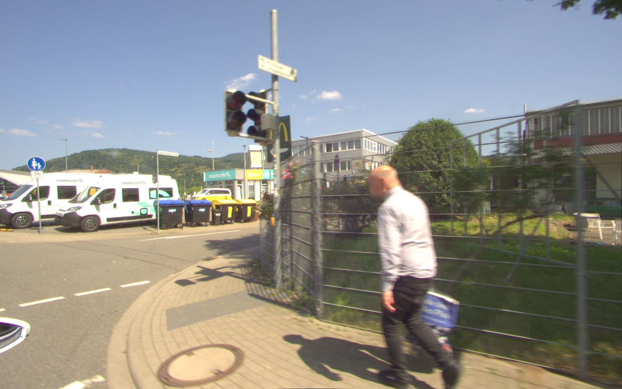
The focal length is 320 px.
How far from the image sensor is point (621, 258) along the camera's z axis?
7098mm

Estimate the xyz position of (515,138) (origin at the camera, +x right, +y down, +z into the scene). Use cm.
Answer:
(186, -54, 291)

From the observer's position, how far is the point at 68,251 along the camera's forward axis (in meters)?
9.42

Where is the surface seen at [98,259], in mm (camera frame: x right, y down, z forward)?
(-5534, 1463, 8270)

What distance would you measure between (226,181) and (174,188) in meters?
30.4

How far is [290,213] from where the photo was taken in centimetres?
536

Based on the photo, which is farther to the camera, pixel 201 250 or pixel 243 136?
pixel 201 250

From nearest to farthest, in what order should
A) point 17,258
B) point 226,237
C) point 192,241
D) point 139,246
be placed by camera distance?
point 17,258 < point 139,246 < point 192,241 < point 226,237

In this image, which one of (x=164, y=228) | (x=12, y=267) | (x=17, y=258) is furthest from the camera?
(x=164, y=228)

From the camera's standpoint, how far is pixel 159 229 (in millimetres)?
14655

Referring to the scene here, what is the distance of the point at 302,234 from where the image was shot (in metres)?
4.51

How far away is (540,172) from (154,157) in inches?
620

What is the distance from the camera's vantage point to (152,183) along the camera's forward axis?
17.1m

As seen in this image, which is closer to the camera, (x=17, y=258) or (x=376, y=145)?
(x=17, y=258)

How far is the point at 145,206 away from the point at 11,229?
5.37 meters

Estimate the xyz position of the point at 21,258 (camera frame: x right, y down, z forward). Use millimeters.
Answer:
(-7685, 1467, 8430)

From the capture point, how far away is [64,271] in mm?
6756

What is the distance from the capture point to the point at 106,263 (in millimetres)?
7678

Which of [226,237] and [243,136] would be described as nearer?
[243,136]

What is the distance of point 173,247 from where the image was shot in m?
10.2

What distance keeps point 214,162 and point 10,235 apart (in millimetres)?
36530

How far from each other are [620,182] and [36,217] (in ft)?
119

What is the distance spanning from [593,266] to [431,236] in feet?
20.8
